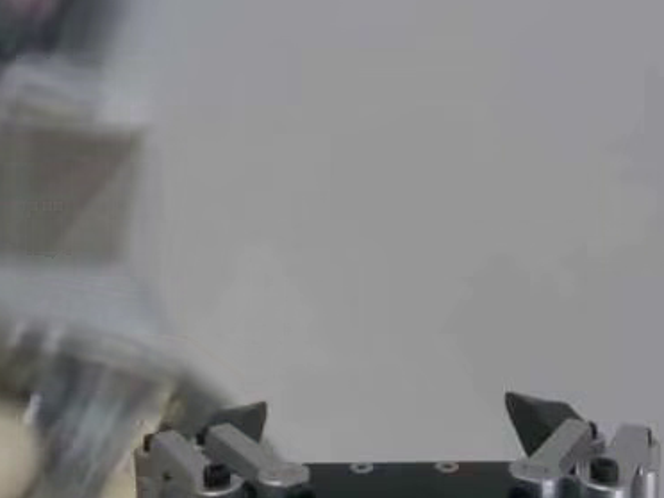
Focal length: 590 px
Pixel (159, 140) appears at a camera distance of 0.884 metres.
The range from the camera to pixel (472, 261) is 0.512 metres.
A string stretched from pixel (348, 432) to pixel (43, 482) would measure 0.285 metres.
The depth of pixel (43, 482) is 0.409 metres.
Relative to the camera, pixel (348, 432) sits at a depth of 0.592 metres.
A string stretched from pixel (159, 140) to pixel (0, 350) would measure 0.526 metres.
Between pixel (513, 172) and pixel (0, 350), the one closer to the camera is pixel (0, 350).
